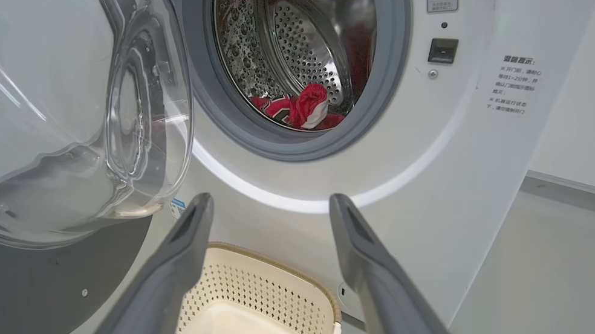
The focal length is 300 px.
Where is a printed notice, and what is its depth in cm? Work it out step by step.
Pixel: (518, 78)
Opposite edges: (507, 113), (520, 56)
Apparent span = sqrt((520 - 507)^2 + (113 - 56)^2) = 58 px
Real span ≈ 4.4 cm
Distance from the camera = focal length * real span / apparent span = 300 * 4.4 / 58 = 22.8 cm
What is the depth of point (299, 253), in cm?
47.9
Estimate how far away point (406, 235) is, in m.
0.348
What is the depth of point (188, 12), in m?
0.403
